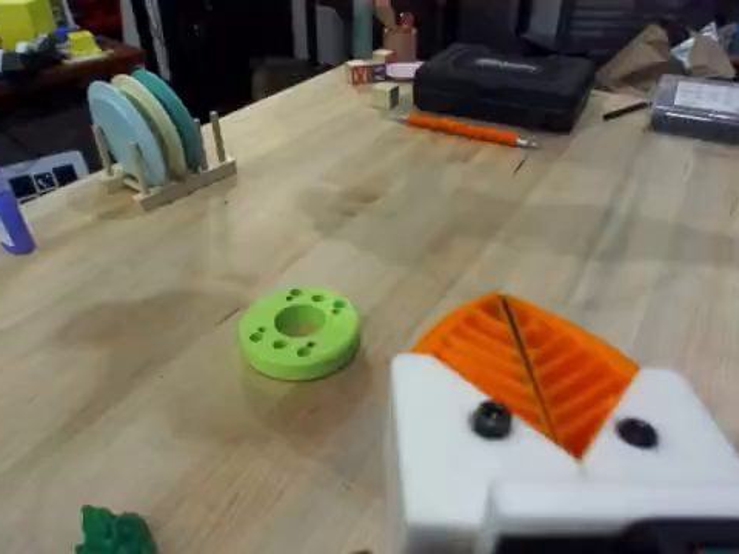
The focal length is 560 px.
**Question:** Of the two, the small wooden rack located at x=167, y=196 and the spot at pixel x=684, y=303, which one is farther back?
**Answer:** small wooden rack located at x=167, y=196

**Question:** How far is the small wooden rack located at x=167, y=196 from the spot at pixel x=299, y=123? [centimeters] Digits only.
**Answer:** 26.1

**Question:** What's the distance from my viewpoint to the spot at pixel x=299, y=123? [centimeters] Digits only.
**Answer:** 79.4

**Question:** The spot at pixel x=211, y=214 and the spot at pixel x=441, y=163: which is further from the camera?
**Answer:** spot at pixel x=441, y=163

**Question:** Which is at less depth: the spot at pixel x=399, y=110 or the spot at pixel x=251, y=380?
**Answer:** spot at pixel x=251, y=380

